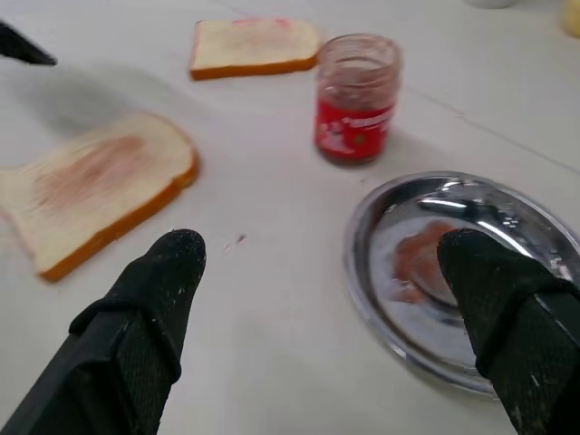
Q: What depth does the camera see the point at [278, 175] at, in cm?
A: Around 27.4 centimeters.
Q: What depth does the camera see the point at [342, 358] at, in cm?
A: Around 19.4 centimeters.
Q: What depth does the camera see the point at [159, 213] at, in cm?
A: Around 25.4 centimeters.
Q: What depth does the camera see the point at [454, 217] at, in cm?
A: Around 24.4 centimeters.
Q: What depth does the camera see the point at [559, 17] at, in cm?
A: Around 42.3 centimeters.
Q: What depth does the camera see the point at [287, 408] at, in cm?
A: Around 17.9 centimeters.
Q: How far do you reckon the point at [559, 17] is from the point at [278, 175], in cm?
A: Looks like 41.8 centimeters.
